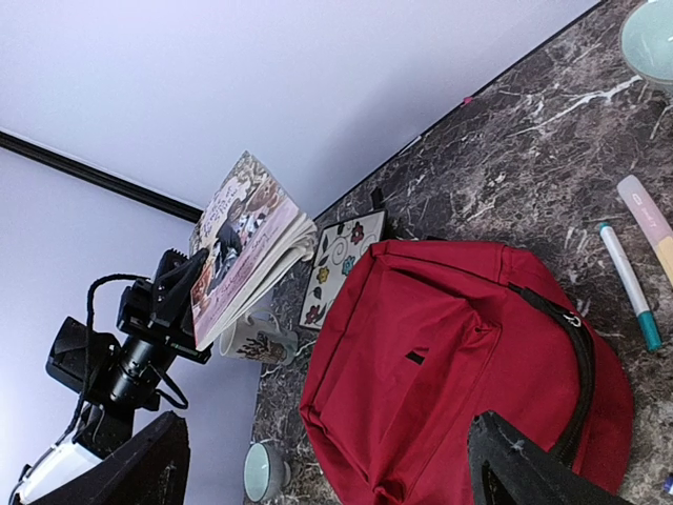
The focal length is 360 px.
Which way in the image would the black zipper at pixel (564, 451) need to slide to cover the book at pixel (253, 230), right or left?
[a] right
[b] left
b
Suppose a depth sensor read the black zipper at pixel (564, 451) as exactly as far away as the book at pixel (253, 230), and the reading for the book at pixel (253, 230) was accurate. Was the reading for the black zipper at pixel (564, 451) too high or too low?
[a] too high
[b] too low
a
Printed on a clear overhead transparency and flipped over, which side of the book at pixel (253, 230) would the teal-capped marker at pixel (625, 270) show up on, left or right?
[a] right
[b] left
b
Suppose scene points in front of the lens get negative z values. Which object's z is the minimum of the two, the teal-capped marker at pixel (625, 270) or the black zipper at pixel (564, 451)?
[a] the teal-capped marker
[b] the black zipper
a
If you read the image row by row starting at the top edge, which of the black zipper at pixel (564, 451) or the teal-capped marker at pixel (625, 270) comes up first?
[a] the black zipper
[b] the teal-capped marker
b
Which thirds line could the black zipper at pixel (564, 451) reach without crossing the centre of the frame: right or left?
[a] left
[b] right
b
